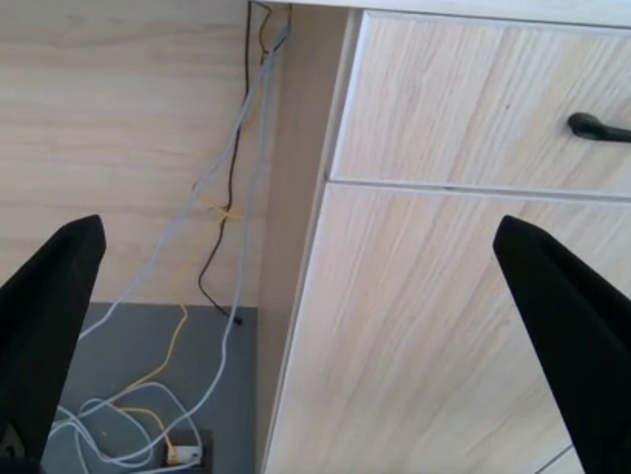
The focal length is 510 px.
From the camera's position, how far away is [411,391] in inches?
24.19

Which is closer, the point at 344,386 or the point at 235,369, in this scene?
the point at 344,386

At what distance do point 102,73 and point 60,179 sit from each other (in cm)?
24.7

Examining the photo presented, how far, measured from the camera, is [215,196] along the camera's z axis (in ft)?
3.318

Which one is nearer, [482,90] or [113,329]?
[482,90]

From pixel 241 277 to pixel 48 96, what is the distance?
531 millimetres

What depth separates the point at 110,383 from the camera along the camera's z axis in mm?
1077

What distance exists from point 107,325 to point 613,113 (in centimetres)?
107.6

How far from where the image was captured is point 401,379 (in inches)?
23.33

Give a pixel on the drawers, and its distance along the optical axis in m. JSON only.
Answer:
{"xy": [545, 104], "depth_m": 0.354}

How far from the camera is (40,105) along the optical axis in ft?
2.818

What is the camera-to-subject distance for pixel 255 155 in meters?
0.943

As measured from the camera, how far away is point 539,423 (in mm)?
676

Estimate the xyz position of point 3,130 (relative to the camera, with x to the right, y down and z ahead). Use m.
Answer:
(-0.543, -0.185, 0.887)

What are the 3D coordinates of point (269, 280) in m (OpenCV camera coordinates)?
(-0.074, 0.072, 0.839)

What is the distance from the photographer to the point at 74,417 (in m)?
1.017

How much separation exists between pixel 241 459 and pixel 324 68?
0.847m

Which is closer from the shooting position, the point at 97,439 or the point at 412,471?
the point at 412,471
